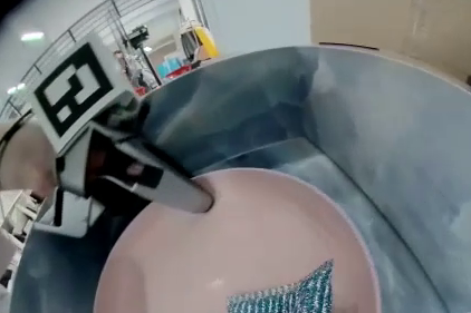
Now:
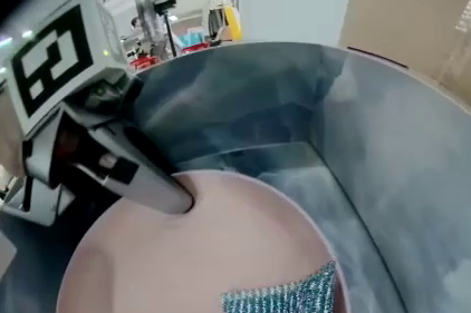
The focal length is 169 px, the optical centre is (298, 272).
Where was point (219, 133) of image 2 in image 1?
[222, 141]
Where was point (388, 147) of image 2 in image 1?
[374, 122]
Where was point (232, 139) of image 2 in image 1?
[235, 146]
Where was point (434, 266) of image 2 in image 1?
[438, 217]
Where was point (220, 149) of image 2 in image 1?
[226, 156]
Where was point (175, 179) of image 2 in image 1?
[194, 182]
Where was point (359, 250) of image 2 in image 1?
[368, 221]
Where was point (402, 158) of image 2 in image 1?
[388, 128]
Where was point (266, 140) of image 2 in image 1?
[265, 142]
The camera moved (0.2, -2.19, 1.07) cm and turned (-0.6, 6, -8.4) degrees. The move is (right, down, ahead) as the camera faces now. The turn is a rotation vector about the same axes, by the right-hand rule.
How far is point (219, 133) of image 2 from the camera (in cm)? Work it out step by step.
Same point in image 1: (222, 141)
Lens distortion: too large to triangulate
Estimated depth ≈ 15.5 cm
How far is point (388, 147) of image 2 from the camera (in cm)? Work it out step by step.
Same point in image 1: (374, 122)
Lens distortion: too large to triangulate
Estimated depth ≈ 9.6 cm
